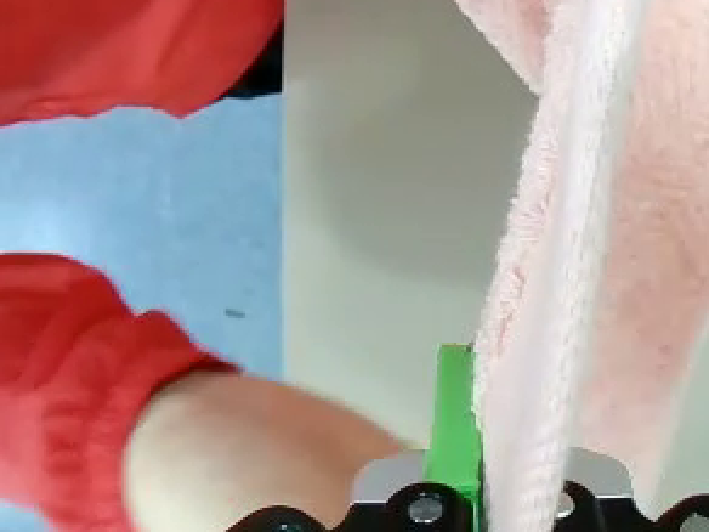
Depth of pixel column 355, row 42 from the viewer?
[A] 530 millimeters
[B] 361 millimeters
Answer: A
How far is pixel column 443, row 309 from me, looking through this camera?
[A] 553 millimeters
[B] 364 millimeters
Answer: A
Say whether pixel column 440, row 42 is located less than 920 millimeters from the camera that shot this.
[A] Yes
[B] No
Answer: A
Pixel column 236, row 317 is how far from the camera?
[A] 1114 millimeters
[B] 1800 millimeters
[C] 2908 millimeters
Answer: B
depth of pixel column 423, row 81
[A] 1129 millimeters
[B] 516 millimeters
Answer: B
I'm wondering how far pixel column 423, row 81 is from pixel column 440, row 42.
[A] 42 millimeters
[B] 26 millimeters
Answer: B
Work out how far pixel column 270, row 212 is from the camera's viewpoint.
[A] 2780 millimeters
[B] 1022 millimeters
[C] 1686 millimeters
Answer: C
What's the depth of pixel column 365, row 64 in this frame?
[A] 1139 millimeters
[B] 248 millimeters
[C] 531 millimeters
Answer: C
